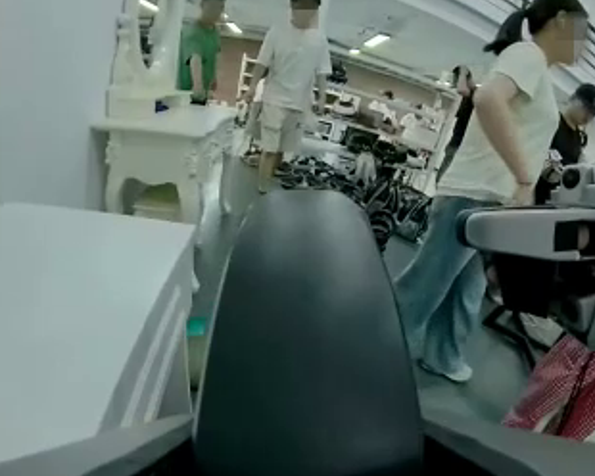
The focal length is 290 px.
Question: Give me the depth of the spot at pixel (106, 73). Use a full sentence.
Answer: The distance between the lens and the spot at pixel (106, 73) is 89.3 cm.

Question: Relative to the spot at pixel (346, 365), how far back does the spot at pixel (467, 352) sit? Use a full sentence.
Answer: Seen from the camera, the spot at pixel (467, 352) lies further off than the spot at pixel (346, 365) by about 123.9 cm.

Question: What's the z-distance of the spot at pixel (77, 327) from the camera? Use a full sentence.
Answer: The scene depth at the spot at pixel (77, 327) is 20.2 cm.

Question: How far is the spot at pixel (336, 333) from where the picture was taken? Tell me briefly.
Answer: The spot at pixel (336, 333) sits 8.2 cm from the camera.

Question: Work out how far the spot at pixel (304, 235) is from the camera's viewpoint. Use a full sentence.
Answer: From the lens, the spot at pixel (304, 235) is about 10.5 cm away.

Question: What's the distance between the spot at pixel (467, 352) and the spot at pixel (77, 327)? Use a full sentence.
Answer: distance from the spot at pixel (467, 352) to the spot at pixel (77, 327) is roughly 163.6 cm

